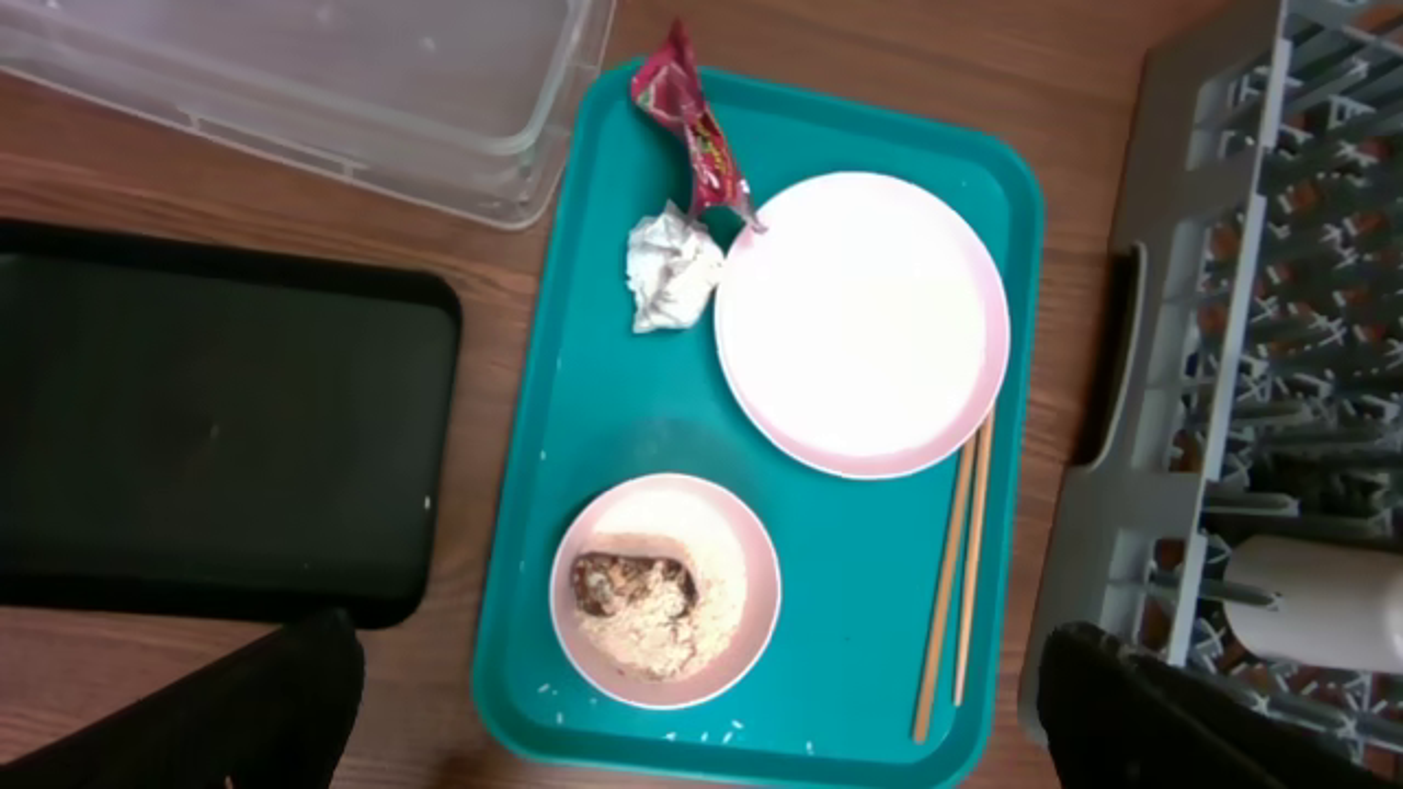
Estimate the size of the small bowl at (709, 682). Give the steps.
True size ~ 12.3 cm
Edges: (665, 474), (665, 709)
Size in pixels = 709 - 474 = 235 px
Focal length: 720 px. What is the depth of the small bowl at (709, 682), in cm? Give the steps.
Distance = focal length * true size / size in pixels = 720 * 12.3 / 235 = 37.7 cm
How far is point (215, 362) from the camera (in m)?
0.390
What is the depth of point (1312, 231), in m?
0.461
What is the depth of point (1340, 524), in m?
0.402
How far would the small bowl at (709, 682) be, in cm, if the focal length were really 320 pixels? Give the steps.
Distance = focal length * true size / size in pixels = 320 * 12.3 / 235 = 16.7 cm
